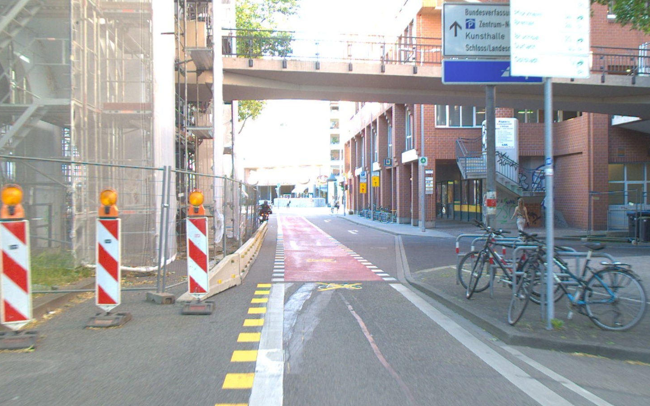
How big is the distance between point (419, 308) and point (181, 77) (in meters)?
14.3

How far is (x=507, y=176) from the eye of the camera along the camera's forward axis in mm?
35825

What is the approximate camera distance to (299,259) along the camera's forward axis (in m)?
20.2

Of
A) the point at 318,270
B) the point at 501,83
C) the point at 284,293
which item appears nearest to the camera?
the point at 284,293

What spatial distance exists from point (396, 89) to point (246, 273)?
11923 mm

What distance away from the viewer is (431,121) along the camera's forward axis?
39461 mm

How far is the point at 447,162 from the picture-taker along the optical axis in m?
42.8

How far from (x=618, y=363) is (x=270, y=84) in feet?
58.7

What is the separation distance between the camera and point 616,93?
24.2 m

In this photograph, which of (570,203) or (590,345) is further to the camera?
(570,203)

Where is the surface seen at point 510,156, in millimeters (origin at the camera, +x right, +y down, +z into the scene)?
(9256, -2209, 35842)

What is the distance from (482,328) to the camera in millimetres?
9035

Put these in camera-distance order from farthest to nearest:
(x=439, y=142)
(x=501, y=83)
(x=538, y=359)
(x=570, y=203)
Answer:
1. (x=439, y=142)
2. (x=570, y=203)
3. (x=501, y=83)
4. (x=538, y=359)

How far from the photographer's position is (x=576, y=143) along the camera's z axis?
3485cm

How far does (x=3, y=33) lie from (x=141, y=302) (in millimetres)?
7980

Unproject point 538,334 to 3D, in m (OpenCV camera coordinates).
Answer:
(2.40, 1.41, 8.10)

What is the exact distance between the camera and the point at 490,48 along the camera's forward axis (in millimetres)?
15196

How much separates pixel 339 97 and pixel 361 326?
16328mm

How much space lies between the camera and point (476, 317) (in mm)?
9571

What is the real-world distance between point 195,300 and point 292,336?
2589mm

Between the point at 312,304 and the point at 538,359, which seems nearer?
the point at 538,359

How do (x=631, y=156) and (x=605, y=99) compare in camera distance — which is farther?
(x=631, y=156)

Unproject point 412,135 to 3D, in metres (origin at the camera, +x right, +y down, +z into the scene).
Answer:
(5.29, -3.87, 43.57)
